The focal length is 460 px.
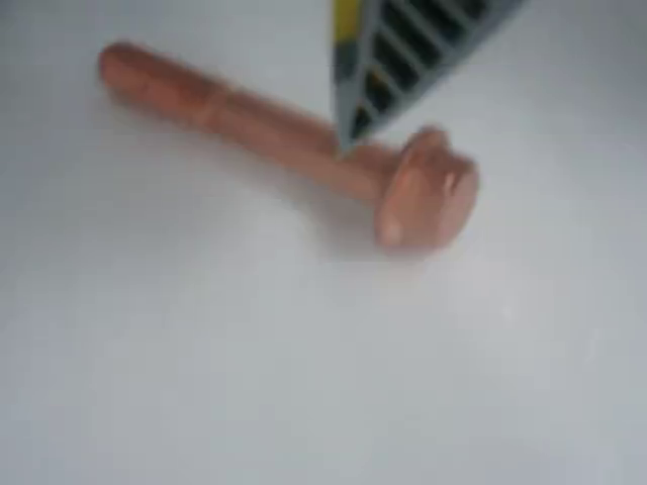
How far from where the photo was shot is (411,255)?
0.597 feet

